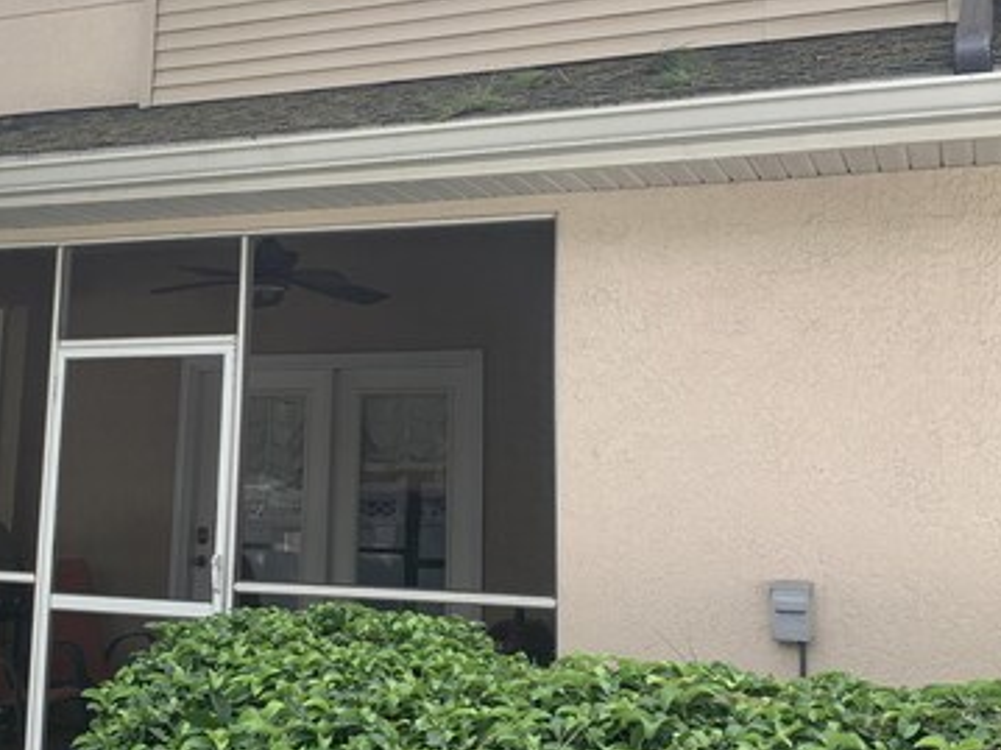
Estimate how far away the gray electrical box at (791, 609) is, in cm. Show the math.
Opposite edges: (791, 580), (791, 646)
Actual span ≈ 23.3 cm
Apparent span = 646 − 580 = 66 px
Focal length ≈ 1280 px
Distance = focal length × actual span / apparent span = 1280 × 23.3 / 66 = 451.9 cm
